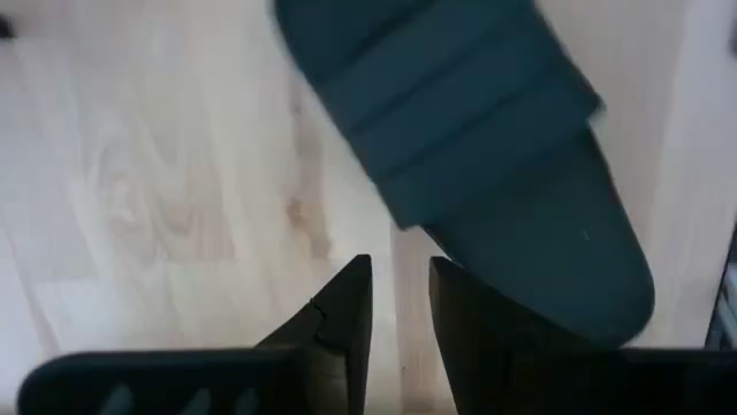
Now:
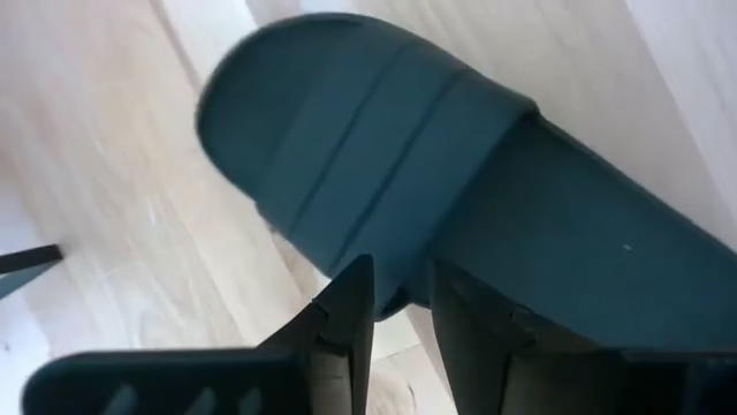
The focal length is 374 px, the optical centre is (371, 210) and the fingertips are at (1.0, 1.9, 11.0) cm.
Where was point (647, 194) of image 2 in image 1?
[618, 199]
